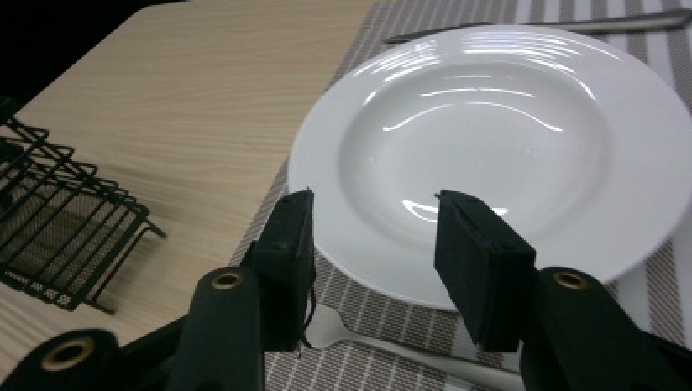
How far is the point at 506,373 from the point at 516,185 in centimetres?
10.4

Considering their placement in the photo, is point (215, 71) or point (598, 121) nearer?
point (598, 121)

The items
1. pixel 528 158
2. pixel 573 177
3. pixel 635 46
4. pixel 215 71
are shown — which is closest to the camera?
pixel 573 177

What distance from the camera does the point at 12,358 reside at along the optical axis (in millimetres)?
254

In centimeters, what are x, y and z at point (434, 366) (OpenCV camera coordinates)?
(4.1, 7.9, 16.9)

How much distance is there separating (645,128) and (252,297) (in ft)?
0.694

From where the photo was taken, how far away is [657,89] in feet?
0.625

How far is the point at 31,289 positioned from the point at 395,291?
220 mm

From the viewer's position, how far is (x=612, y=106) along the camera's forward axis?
19.9 cm

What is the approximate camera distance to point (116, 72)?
508mm

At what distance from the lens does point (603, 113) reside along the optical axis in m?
0.200

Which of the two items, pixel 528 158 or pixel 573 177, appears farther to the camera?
pixel 528 158

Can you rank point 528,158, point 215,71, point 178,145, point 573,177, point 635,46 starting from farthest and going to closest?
point 215,71
point 178,145
point 635,46
point 528,158
point 573,177

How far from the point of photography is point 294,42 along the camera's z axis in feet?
1.344

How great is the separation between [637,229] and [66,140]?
0.540m

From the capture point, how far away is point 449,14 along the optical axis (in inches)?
13.93

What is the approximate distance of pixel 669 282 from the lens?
0.169 metres

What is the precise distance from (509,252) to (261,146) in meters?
0.273

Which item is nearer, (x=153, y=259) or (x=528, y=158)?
(x=528, y=158)

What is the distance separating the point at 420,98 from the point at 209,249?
0.189 m

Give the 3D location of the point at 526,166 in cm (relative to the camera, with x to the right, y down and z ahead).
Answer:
(10.8, -1.7, 21.9)

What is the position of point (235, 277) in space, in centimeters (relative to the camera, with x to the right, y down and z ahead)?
(-2.1, 1.6, 6.9)

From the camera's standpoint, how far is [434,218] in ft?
0.711
